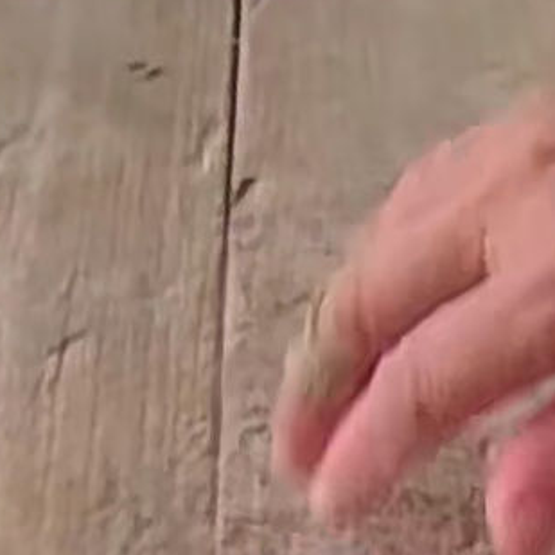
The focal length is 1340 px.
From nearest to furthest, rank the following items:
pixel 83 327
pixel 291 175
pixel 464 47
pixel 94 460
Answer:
1. pixel 94 460
2. pixel 83 327
3. pixel 291 175
4. pixel 464 47

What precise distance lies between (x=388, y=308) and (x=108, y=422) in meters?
0.105

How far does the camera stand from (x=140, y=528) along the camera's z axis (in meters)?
0.323

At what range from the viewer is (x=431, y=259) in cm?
27.1

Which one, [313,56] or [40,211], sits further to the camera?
[313,56]

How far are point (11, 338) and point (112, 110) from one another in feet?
0.332

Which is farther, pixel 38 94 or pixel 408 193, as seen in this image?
pixel 38 94

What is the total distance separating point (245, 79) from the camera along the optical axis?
0.453m

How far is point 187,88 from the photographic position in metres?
0.452

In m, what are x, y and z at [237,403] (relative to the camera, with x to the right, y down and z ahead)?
(-0.010, 0.033, 0.351)

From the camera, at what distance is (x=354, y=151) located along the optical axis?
1.378 ft

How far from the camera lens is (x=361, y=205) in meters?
0.403

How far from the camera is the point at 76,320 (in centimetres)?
37.3

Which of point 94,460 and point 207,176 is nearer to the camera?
point 94,460

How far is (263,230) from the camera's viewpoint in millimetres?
398

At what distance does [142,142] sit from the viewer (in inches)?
16.87

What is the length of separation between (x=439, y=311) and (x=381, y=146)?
0.164 meters

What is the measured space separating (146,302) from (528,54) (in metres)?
0.163

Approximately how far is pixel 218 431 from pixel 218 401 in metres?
0.010

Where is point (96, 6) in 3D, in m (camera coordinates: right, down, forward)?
(-0.064, -0.096, 0.483)

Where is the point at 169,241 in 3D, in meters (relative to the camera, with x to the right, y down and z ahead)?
(-0.032, -0.010, 0.395)

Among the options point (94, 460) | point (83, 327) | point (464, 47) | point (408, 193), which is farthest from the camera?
point (464, 47)

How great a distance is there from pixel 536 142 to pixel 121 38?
24.2 cm
